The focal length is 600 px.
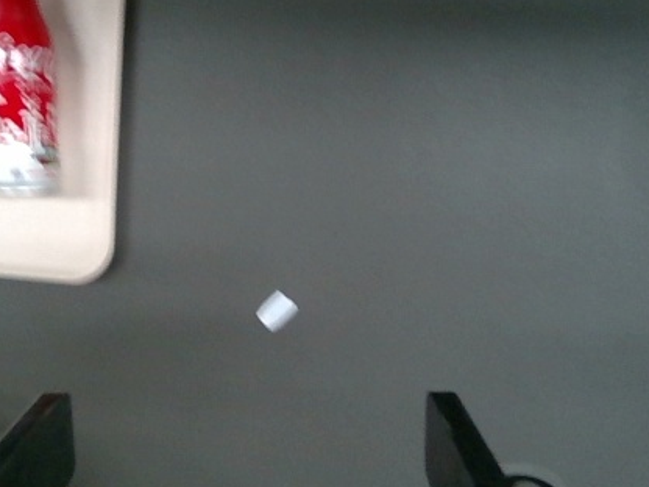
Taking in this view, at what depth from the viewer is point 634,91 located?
0.48 metres

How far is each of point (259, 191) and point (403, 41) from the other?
6.43 inches

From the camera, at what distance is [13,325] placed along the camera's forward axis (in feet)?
1.63

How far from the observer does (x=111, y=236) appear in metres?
0.48

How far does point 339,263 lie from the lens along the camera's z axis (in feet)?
1.62

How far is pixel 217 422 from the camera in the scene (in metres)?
0.52

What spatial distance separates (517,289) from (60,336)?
38.1 centimetres

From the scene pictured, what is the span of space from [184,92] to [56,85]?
0.344ft

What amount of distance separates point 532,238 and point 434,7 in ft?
0.65

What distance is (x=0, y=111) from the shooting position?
1.393ft

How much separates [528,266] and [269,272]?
8.21 inches

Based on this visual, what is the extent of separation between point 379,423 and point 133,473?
0.711ft

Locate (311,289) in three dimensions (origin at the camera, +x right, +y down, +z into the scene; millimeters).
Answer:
(-12, 37, 497)

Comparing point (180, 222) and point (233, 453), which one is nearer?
point (180, 222)

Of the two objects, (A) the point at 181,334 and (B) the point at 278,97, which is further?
(A) the point at 181,334

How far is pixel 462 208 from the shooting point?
488mm

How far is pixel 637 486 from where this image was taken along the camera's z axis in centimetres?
53.4

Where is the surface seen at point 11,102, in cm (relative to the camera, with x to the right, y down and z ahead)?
(-23.3, -10.5, 42.4)

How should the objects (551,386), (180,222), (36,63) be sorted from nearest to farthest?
(36,63)
(180,222)
(551,386)

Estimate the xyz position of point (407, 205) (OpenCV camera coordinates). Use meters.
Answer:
(0.066, -0.031, 0.487)

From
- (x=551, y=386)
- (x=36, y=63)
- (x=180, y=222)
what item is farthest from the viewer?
(x=551, y=386)

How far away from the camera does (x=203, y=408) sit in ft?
1.69
